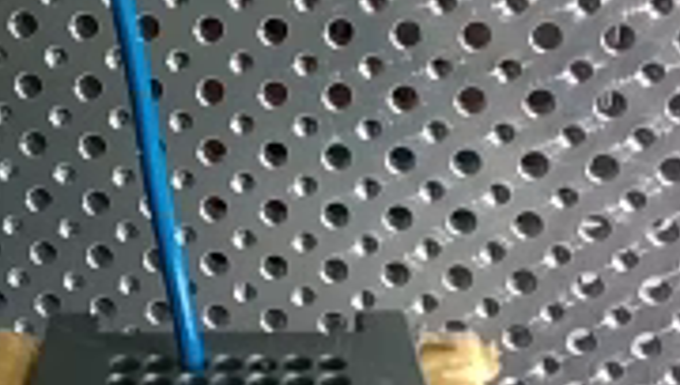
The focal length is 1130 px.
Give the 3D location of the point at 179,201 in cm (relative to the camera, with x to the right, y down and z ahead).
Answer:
(-5.3, 0.3, 37.1)

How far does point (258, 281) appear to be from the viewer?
1.245 feet

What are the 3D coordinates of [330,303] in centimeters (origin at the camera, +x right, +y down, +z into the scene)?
(-0.3, 3.7, 38.1)

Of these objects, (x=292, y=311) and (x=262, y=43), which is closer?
(x=262, y=43)

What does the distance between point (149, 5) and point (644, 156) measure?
15.6 cm

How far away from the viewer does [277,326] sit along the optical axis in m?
0.389

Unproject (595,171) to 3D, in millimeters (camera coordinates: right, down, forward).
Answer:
(78, -6, 361)

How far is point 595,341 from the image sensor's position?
38.1cm

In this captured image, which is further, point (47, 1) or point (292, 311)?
point (292, 311)

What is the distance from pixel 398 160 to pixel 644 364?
0.342 ft

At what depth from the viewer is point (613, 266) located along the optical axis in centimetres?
36.9

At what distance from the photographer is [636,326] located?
376 millimetres

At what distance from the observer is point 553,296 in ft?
1.228

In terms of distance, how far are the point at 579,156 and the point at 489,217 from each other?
33mm

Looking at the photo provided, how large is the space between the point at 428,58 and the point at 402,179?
0.131 feet

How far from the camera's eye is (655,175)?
356 mm

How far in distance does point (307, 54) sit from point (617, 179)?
101 millimetres

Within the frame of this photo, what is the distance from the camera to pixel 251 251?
0.375m

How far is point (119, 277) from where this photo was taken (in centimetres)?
38.3

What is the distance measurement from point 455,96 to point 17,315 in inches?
6.69

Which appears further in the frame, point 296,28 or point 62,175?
point 62,175
